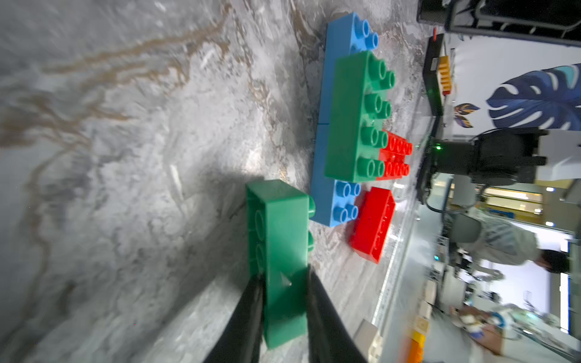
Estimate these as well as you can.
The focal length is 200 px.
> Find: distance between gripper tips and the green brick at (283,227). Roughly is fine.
about 3 cm
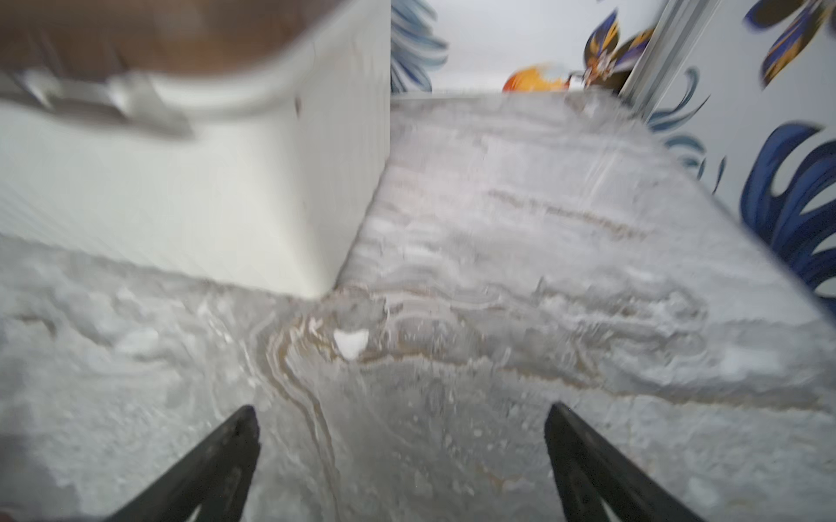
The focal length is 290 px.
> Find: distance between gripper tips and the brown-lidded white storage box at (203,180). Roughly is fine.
about 12 cm
